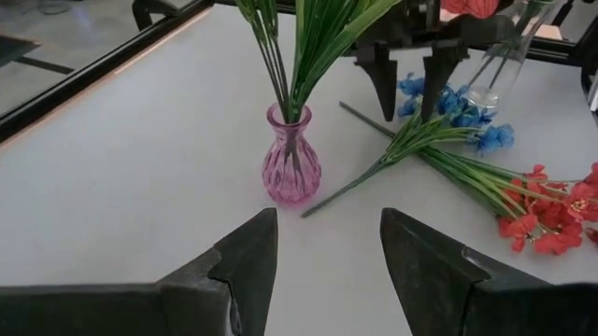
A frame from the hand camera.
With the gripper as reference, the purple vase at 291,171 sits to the left.
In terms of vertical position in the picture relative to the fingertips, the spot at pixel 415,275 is further down.
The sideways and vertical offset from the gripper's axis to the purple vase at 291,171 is 2.0 centimeters to the left and 4.2 centimeters down.
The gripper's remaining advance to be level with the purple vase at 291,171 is 17.2 centimeters.
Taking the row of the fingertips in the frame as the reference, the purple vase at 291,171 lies above it.
